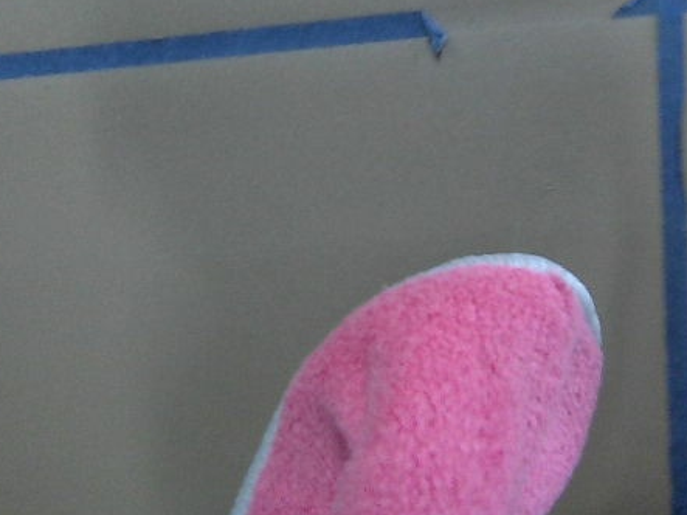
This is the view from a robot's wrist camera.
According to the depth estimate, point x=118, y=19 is 27.5 centimeters from the camera.
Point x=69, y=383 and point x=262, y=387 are 7.9 centimeters apart.
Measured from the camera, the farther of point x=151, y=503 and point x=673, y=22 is point x=151, y=503.
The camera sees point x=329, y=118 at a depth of 27.1 centimeters.
